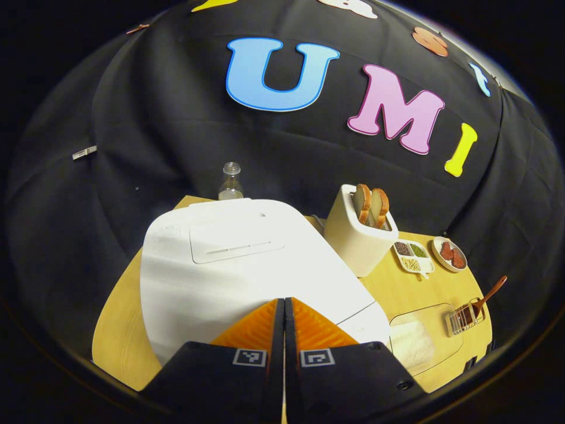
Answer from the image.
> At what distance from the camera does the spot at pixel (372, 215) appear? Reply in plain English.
From where the picture was taken, the spot at pixel (372, 215) is about 383 millimetres away.
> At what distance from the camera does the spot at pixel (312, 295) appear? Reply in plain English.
From where the picture was taken, the spot at pixel (312, 295) is about 169 millimetres away.
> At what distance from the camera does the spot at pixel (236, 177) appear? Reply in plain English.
From where the picture was taken, the spot at pixel (236, 177) is about 443 millimetres away.
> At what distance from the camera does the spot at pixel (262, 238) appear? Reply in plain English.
From where the picture was taken, the spot at pixel (262, 238) is about 232 millimetres away.
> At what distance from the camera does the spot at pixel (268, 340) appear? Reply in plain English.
From where the picture was taken, the spot at pixel (268, 340) is about 85 millimetres away.
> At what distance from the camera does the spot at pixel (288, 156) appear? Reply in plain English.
From where the picture was taken, the spot at pixel (288, 156) is about 548 millimetres away.
